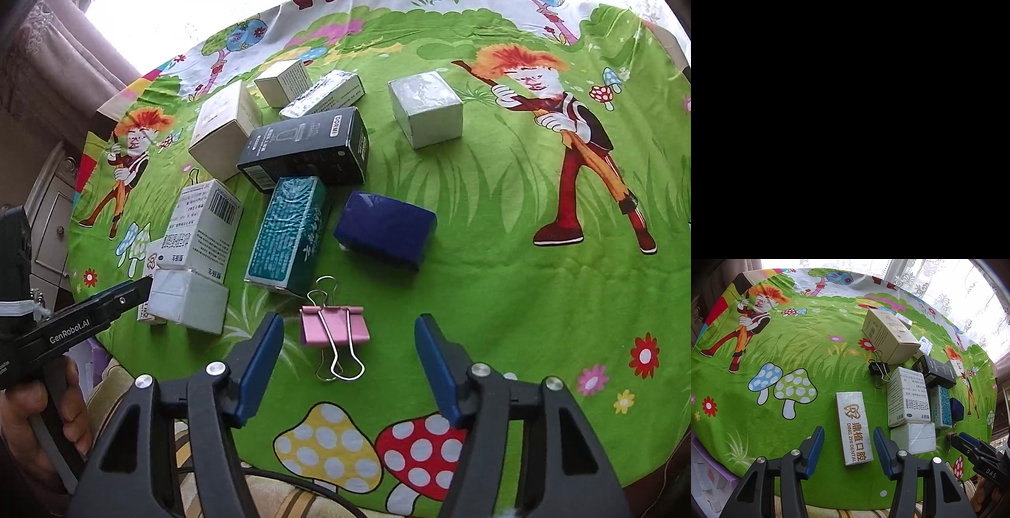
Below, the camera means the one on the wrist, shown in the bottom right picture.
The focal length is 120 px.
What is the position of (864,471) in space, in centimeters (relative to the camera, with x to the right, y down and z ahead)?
(1.8, 8.6, 12.2)

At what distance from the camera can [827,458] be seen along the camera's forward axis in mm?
121

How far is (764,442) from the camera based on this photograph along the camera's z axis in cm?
11.1

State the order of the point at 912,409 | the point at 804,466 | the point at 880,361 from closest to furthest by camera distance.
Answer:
the point at 804,466 → the point at 912,409 → the point at 880,361

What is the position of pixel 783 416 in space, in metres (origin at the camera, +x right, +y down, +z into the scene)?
(-0.076, 0.022, 0.127)

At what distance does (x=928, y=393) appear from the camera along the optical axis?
18.3 centimetres

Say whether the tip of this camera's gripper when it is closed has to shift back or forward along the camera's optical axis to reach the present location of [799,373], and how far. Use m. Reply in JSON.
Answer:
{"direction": "forward", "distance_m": 0.022}

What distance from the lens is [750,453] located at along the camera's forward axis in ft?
0.330

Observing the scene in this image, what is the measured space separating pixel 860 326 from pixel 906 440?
0.219m

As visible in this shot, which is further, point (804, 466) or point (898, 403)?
point (898, 403)

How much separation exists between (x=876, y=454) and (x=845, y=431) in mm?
51

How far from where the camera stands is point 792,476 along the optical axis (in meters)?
0.052

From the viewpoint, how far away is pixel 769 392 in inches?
5.28

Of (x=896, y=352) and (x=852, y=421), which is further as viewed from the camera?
(x=896, y=352)

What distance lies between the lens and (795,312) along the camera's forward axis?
21.0cm

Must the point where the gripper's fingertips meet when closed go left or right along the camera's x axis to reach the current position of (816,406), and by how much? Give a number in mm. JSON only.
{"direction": "left", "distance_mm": 37}

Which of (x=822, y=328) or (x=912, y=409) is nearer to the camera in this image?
(x=912, y=409)

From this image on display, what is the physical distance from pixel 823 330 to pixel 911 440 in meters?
0.214

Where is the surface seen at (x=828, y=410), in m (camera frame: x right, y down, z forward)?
(-0.023, 0.017, 0.141)

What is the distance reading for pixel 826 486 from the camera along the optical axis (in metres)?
0.108

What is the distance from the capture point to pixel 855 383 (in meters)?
0.162

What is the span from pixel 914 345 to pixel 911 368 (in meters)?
0.055

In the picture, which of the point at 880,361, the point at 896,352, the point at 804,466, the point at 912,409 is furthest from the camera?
the point at 880,361

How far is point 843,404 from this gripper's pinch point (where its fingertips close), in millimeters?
27

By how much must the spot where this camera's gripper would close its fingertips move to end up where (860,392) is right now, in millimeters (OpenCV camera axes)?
(15, -40, 11)

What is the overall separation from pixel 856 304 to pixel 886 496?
1.343 feet

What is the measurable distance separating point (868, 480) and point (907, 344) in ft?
0.600
